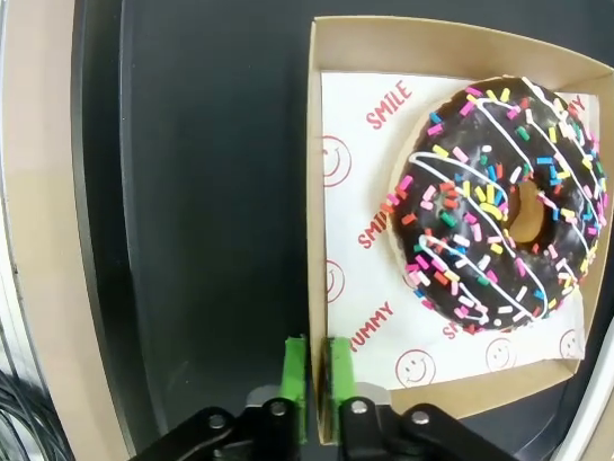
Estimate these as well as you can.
Between the surface at 273,408 and the surface at 41,256, which is further from where the shot was taken?
Answer: In this photo, of the surface at 41,256 and the surface at 273,408, the more distant one is the surface at 41,256.
What's the 3D distance the surface at 204,89 to the surface at 469,103?
Answer: The distance separating the surface at 204,89 and the surface at 469,103 is roughly 9.0cm.
Find the distance between the surface at 98,61 and the camera.
Answer: The surface at 98,61 has a depth from the camera of 12.7cm.
For this image, is the camera closer to the surface at 469,103 or not, when compared with the surface at 59,274? (yes/no)
Answer: yes
